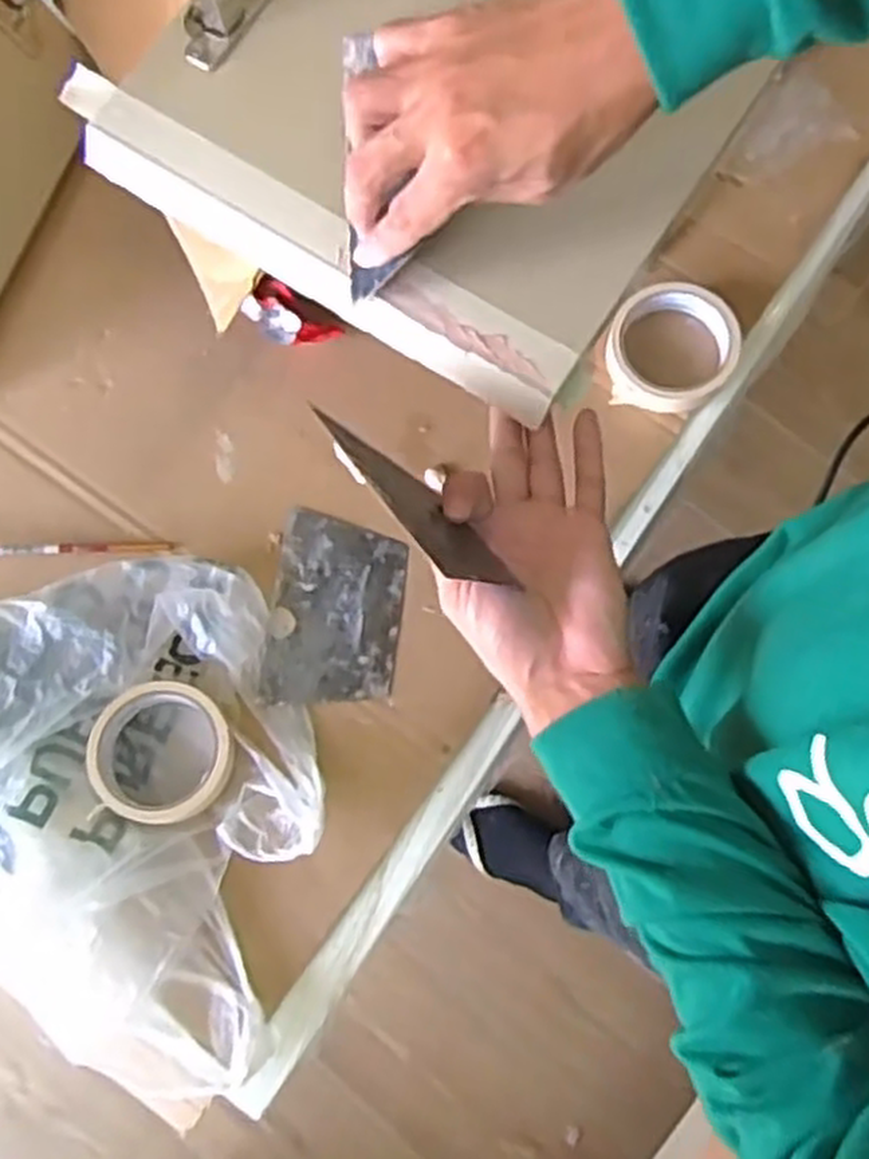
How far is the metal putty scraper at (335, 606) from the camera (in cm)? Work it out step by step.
Endpoints: (339, 518), (309, 706)
True span ≈ 14.0 cm
Apparent span = √((339 - 309)² + (706 - 518)²) = 190 px
Focal length ≈ 910 px
Depth = focal length × true span / apparent span = 910 × 14.0 / 190 = 67.1 cm
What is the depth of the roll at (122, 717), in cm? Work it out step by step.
Endpoints: (85, 753), (234, 753)
True span ≈ 10.4 cm
Apparent span = 234 - 85 = 149 px
Depth = focal length × true span / apparent span = 910 × 10.4 / 149 = 63.5 cm
